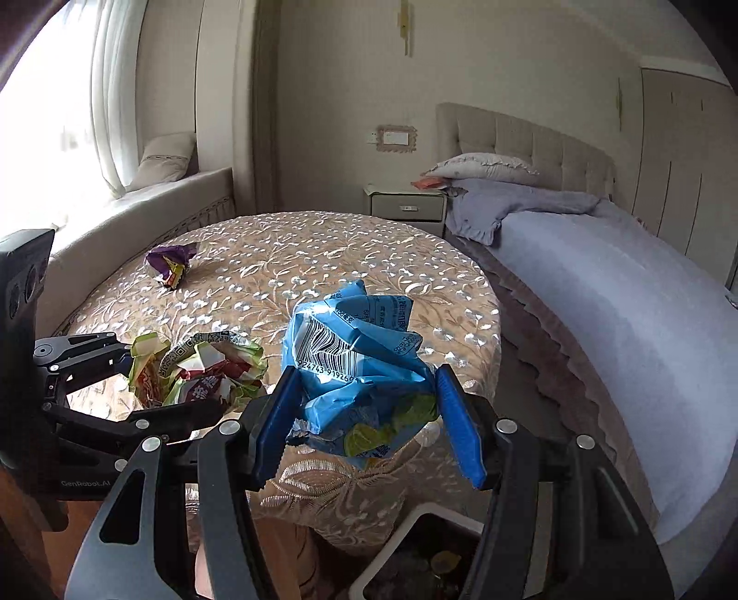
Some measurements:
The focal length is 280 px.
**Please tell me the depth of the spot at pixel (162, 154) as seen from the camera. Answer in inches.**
43.1

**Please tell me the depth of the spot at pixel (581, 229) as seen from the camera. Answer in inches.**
37.9

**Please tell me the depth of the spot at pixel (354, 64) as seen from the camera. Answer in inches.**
53.3

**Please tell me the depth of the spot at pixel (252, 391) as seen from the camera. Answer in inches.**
5.9

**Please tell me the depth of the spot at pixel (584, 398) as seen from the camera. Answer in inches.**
24.3

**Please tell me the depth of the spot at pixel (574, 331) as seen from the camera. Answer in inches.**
26.8

